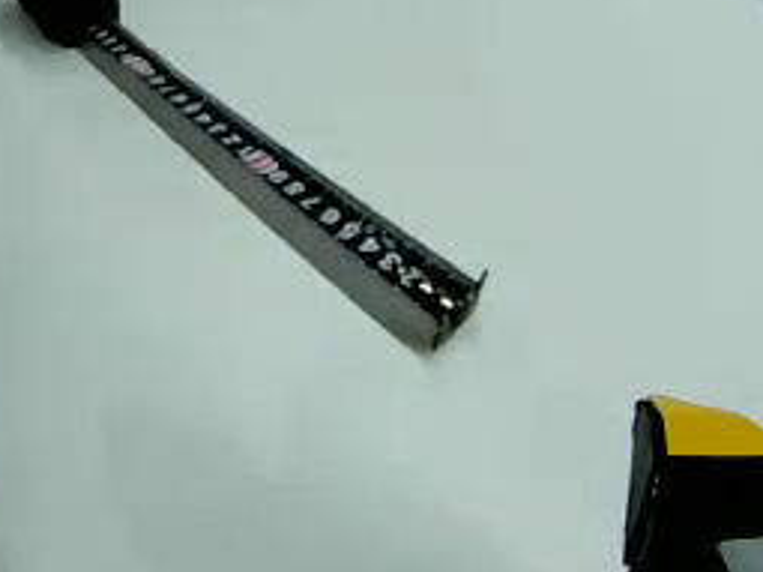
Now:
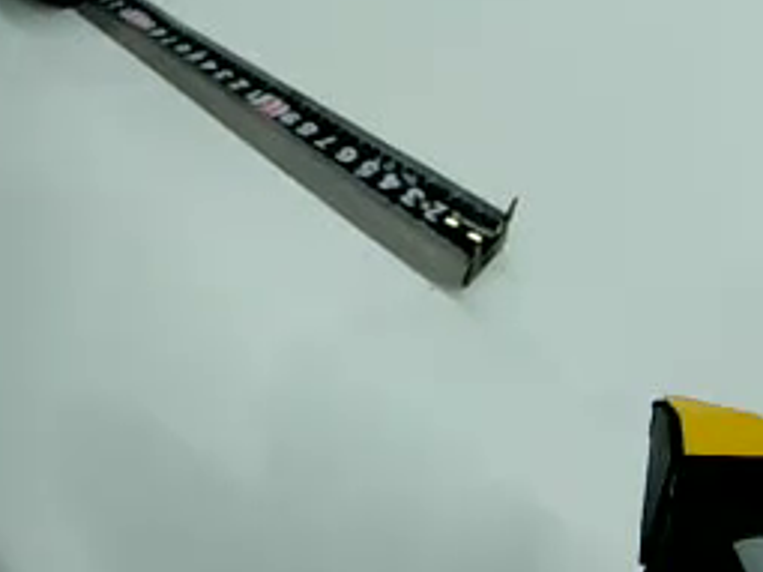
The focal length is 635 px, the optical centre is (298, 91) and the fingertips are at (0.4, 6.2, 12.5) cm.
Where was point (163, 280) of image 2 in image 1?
[150, 327]
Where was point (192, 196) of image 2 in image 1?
[182, 247]
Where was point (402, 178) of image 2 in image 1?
[381, 242]
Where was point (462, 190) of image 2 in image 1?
[437, 257]
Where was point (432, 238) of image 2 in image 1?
[406, 302]
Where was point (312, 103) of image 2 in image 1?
[300, 162]
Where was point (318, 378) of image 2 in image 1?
[292, 430]
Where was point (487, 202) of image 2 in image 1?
[460, 270]
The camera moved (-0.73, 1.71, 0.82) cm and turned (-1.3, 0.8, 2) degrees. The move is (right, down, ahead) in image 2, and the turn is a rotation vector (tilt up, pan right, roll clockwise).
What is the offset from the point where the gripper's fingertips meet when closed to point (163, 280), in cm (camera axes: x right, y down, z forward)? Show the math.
Match in image 1: (150, 327)
Lens distortion: too large to triangulate
Depth by eye ≈ 19.5 cm
Right of the camera ≈ -4.4 cm
Down from the camera ≈ 6.1 cm
Offset = (right, down, depth) − fingertips = (-4.4, 6.1, 19.5) − (0.4, 6.2, 12.5) = (-4.8, -0.1, 7.0) cm
Between the fingers? no
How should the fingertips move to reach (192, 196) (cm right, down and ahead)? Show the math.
Match in image 1: (182, 247)
Lens distortion: too large to triangulate
Depth by eye ≈ 22.1 cm
Right of the camera = (x − centre x) × depth / focal length = (192 − 298) × 22.1 / 635 = -3.7 cm
Down from the camera = (y − centre y) × depth / focal length = (196 − 91) × 22.1 / 635 = 3.7 cm
Offset = (right, down, depth) − fingertips = (-3.7, 3.7, 22.1) − (0.4, 6.2, 12.5) = (-4.1, -2.5, 9.6) cm
Between the fingers? no
